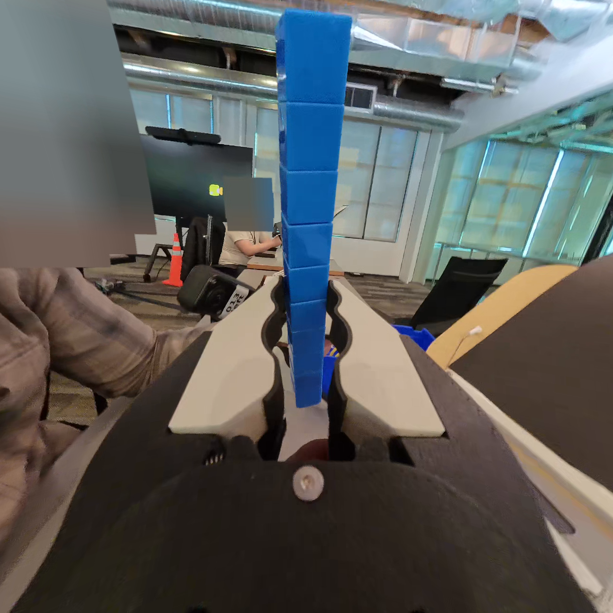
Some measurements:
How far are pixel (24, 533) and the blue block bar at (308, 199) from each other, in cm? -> roughly 45.5 cm
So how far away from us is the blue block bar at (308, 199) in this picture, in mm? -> 100 mm.
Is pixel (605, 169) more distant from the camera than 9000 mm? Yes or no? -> no
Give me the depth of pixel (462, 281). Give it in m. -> It's about 1.198 m away.
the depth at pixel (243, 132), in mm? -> 4334 mm.
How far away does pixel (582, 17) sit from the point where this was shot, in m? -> Somewhere near 2.068 m.
